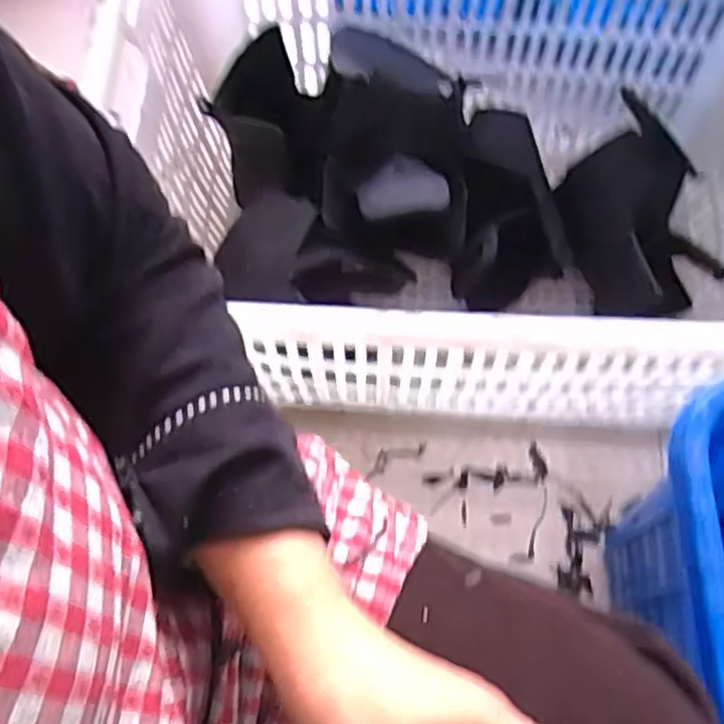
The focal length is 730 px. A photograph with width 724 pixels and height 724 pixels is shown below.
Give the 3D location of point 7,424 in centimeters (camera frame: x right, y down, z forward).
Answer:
(-9.8, 1.9, 20.4)

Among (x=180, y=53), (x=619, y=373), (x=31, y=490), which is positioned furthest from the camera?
(x=180, y=53)

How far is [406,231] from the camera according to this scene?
827mm

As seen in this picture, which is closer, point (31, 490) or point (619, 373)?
point (31, 490)

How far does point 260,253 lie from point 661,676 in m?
0.662

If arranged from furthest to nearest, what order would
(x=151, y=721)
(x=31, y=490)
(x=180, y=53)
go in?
(x=180, y=53)
(x=151, y=721)
(x=31, y=490)

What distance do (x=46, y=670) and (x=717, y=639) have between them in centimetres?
43.8

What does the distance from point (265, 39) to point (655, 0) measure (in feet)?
1.508

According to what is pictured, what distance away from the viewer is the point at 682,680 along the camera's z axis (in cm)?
42.4

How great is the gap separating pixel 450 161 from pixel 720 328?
46.5cm

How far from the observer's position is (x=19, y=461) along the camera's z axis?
0.670 feet

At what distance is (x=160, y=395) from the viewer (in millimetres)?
326

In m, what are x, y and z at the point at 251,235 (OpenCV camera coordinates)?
(-0.133, -0.147, 0.916)

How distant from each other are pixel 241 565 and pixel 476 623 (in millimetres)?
178

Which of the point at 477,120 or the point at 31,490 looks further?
the point at 477,120

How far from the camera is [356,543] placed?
16.69 inches

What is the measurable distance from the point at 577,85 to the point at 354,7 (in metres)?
0.321

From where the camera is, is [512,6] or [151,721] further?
[512,6]

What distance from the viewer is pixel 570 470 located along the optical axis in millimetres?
949

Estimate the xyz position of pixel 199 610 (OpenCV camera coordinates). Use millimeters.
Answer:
(-77, 121, 340)

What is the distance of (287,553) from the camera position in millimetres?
301

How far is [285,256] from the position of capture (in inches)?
35.57

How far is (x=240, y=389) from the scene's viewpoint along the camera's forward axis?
0.335 m
